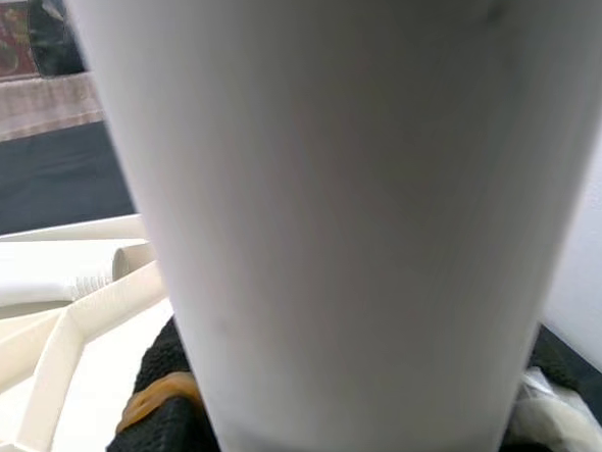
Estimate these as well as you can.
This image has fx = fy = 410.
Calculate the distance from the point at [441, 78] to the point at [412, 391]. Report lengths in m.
roughly 0.039 meters
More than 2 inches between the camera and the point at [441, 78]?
no
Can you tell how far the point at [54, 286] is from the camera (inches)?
Somewhere near 9.5 inches.
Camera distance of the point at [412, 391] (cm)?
Roughly 5.4 centimeters from the viewpoint.
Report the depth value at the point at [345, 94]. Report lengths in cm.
About 3.7 centimeters.
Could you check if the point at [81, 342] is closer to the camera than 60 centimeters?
yes
